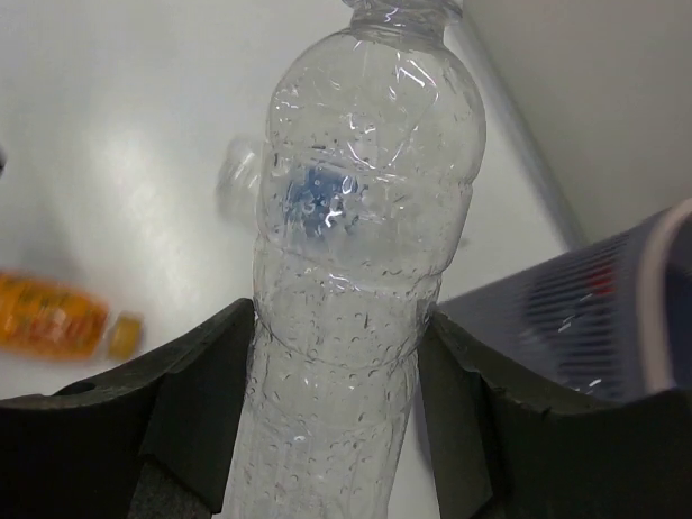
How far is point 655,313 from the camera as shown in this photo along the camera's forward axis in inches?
8.34

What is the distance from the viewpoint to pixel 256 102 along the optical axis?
48.0cm

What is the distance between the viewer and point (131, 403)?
67mm

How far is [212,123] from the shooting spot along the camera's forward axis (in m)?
0.460

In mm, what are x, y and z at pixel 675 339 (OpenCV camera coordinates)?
(295, 72, 387)

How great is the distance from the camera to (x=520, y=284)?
332 millimetres

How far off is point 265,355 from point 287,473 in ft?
0.127

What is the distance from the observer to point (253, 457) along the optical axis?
13.8 centimetres

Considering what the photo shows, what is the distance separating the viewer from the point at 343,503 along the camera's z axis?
139 mm

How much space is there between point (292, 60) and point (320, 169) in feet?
1.464

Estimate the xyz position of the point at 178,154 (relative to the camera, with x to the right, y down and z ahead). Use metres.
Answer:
(-0.169, -0.106, 0.443)

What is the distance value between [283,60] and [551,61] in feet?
1.144

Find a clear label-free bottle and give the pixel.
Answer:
[353, 279]

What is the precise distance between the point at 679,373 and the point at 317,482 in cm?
40.6

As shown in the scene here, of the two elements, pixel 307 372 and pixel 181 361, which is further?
pixel 307 372

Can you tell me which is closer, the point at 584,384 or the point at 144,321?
the point at 584,384

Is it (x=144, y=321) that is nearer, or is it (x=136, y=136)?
(x=144, y=321)

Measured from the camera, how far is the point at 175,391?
82 mm
